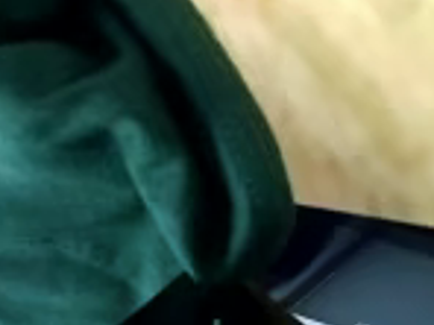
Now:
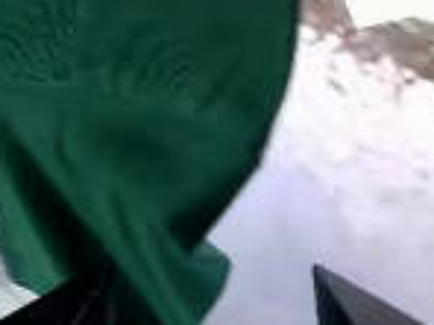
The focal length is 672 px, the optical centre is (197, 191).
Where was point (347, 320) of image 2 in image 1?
on the gripper
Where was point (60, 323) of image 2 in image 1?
on the gripper
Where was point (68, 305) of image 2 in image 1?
on the gripper
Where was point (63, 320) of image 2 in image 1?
on the gripper
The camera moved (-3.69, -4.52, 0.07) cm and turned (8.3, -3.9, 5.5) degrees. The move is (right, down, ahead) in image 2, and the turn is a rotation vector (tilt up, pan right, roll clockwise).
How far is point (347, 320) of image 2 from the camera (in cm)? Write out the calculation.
In image 1: it moves with the camera, so can't triangulate
Estimated depth: about 16.2 cm
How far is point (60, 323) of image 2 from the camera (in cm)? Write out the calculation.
In image 1: it moves with the camera, so can't triangulate
Estimated depth: about 15.0 cm
